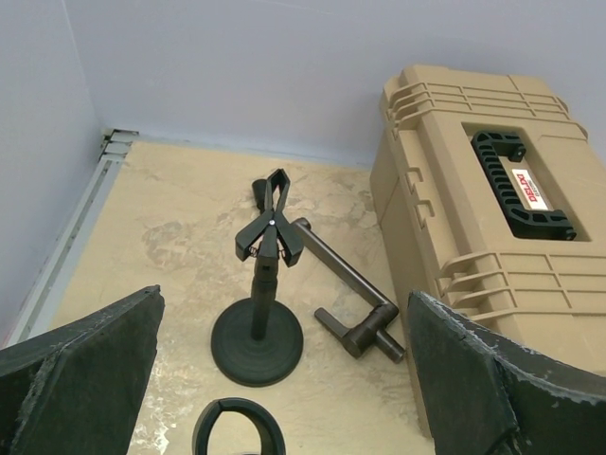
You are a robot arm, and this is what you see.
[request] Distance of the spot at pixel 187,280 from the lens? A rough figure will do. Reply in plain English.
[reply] From the viewpoint of this photo, the spot at pixel 187,280 is 53cm away.
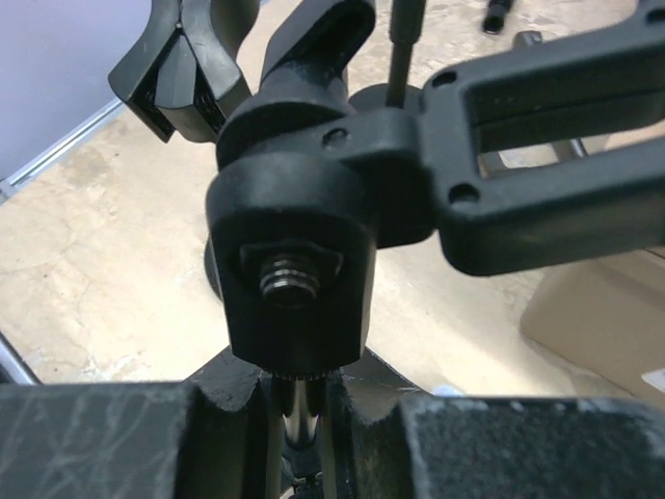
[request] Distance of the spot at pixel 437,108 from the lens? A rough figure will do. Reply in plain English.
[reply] From the viewpoint of this photo, the spot at pixel 437,108 is 8cm away.
